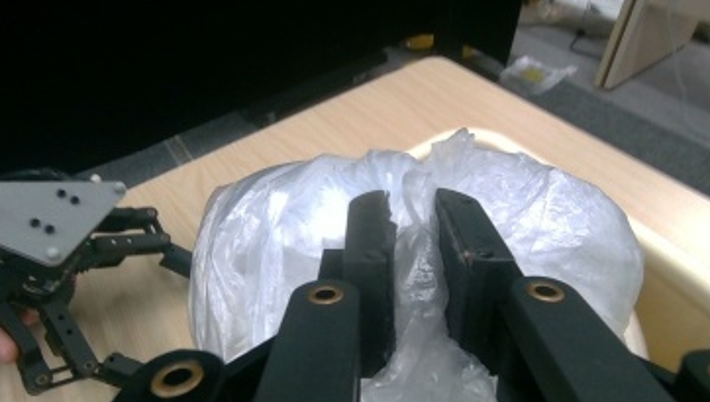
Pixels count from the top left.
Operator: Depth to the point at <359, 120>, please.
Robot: 18.9 inches.
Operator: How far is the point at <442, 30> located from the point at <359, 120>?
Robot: 47.5 inches.
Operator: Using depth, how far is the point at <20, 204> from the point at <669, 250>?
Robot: 11.8 inches.
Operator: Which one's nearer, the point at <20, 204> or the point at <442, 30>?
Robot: The point at <20, 204>.
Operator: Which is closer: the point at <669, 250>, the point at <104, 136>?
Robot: The point at <669, 250>.
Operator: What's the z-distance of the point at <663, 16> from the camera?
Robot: 56.8 inches.
